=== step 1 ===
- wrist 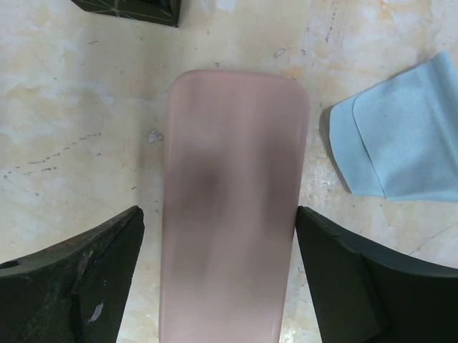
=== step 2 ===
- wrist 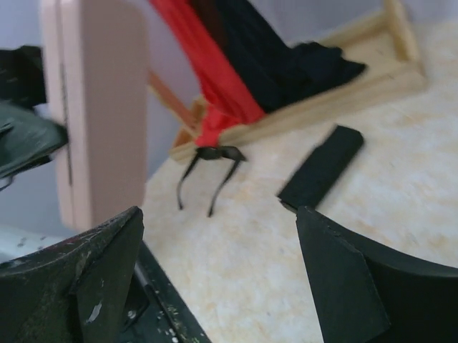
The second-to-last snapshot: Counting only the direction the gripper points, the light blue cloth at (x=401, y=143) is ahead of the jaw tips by 33 mm.
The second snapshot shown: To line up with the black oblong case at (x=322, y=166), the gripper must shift right.
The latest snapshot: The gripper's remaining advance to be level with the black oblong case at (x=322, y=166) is 205 mm.
